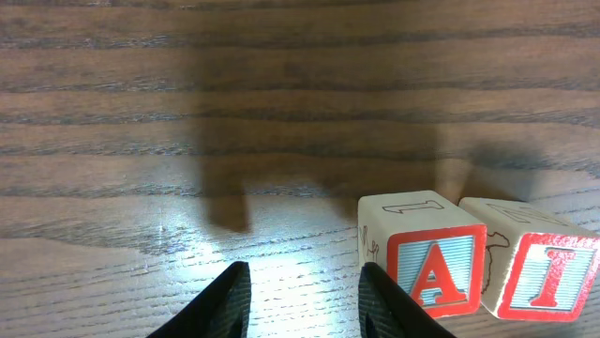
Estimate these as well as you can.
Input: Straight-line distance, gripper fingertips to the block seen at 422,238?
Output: 1.5 in.
